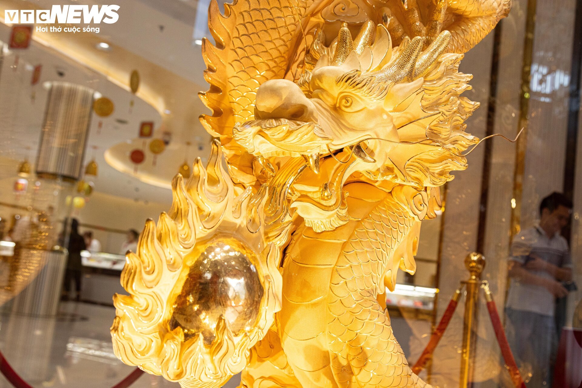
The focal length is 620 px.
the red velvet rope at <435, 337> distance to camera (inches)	98.5
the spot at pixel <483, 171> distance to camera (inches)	146.2
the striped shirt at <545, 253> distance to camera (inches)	146.9
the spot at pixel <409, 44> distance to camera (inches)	49.2
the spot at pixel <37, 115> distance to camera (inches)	216.4
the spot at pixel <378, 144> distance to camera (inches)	47.9
